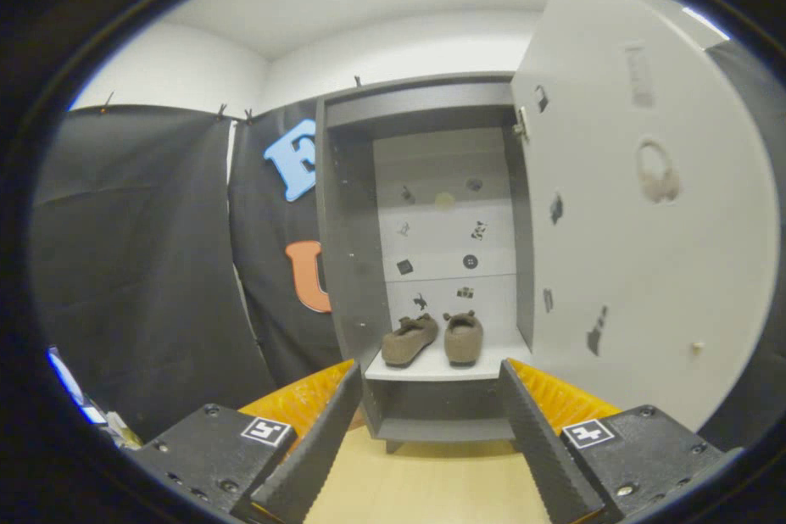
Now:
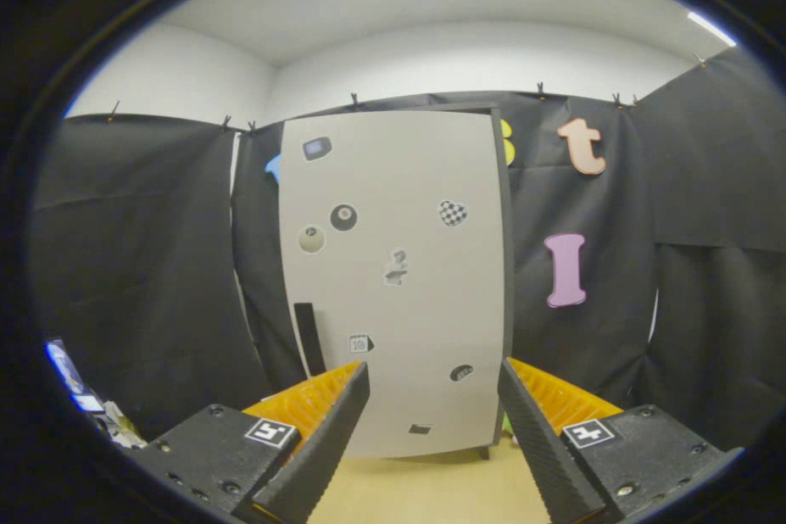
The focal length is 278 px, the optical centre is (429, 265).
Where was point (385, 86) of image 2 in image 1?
[386, 70]
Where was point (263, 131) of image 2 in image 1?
[260, 118]
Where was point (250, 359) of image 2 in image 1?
[254, 359]
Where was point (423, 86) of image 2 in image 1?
[425, 69]
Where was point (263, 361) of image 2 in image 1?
[267, 361]
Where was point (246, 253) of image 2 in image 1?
[245, 246]
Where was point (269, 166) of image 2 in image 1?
[267, 153]
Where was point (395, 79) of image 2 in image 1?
[395, 64]
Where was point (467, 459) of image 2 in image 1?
[500, 454]
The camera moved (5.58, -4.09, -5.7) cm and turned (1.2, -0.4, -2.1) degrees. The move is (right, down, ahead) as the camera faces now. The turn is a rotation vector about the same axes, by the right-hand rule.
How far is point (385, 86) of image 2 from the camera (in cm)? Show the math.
Match in image 1: (386, 70)
Lens distortion: too large to triangulate
Depth by eye ≈ 112.6 cm
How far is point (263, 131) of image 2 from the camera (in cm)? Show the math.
Match in image 1: (260, 118)
Lens distortion: too large to triangulate
Depth by eye ≈ 101.8 cm
